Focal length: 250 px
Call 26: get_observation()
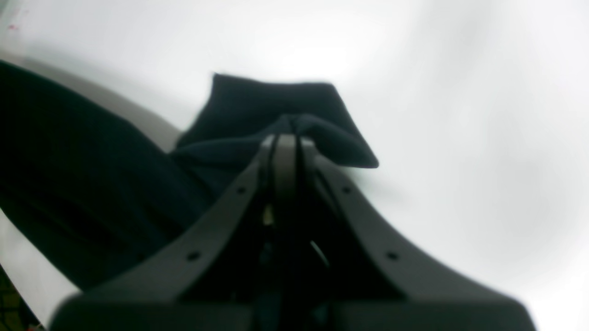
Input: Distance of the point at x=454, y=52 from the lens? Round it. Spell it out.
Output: Twenty centimetres
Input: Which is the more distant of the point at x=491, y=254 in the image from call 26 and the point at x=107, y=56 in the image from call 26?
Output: The point at x=107, y=56 in the image from call 26
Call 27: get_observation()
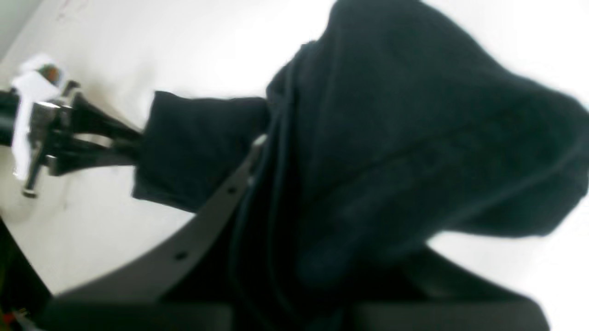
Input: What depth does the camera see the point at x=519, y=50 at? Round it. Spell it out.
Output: Twenty-five centimetres
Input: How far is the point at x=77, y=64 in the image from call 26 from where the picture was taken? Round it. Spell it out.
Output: Thirty-two centimetres
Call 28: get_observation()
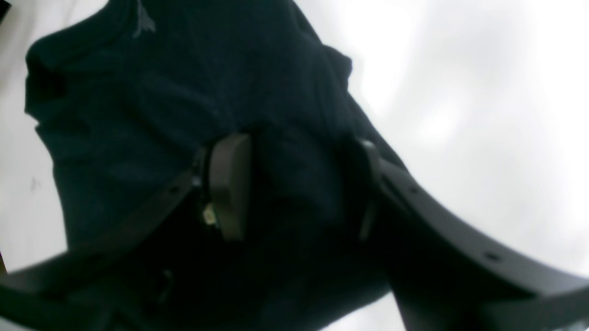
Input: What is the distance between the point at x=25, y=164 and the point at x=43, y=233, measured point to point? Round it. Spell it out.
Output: Seven centimetres
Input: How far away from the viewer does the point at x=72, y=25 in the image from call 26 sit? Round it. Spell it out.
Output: Thirty-three centimetres
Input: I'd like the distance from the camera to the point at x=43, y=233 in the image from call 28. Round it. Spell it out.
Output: Twenty-two centimetres
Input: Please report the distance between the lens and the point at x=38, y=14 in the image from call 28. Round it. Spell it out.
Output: Twenty-five centimetres
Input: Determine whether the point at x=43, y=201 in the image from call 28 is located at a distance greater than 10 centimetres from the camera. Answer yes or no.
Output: Yes
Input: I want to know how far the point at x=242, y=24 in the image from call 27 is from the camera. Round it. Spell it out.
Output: Thirty-five centimetres
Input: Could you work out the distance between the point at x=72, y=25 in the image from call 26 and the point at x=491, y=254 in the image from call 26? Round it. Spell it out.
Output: Fifty-three centimetres
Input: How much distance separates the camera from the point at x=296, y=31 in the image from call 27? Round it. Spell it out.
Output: Thirty-two centimetres
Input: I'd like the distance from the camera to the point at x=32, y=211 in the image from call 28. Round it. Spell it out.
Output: Twenty-three centimetres
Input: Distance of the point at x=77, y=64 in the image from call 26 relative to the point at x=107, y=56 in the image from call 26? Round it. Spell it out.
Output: Five centimetres
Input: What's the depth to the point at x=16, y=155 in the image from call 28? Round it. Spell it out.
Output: Twenty-four centimetres
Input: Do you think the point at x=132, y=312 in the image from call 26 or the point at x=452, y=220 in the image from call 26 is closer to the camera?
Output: The point at x=132, y=312 in the image from call 26
